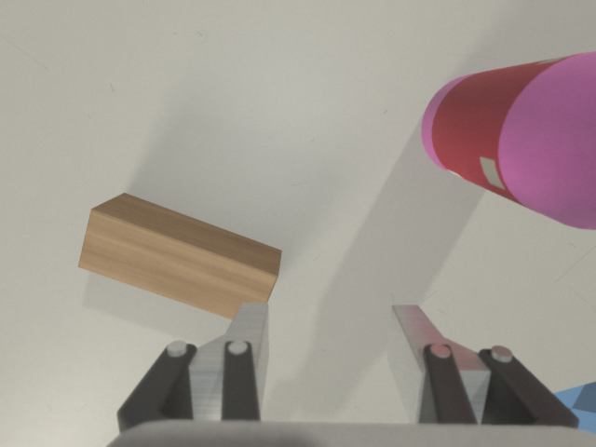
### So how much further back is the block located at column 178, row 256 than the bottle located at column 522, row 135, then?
6.6 cm more distance.

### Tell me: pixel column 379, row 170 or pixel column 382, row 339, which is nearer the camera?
Pixel column 379, row 170 is the nearer one.

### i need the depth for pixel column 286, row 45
16.1 cm from the camera.

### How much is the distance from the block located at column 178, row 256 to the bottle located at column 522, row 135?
roughly 13.1 cm

